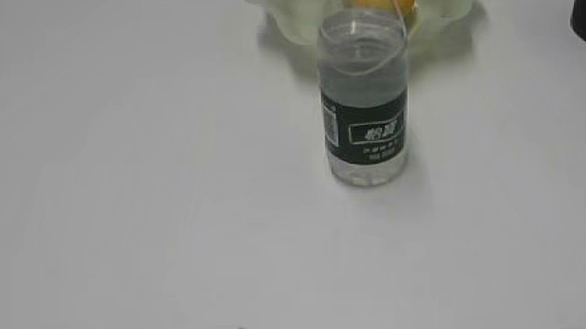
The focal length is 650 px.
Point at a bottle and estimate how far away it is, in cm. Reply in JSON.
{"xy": [361, 33], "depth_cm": 39.0}
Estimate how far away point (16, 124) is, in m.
0.52
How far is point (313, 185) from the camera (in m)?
0.47
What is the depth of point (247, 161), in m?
0.49
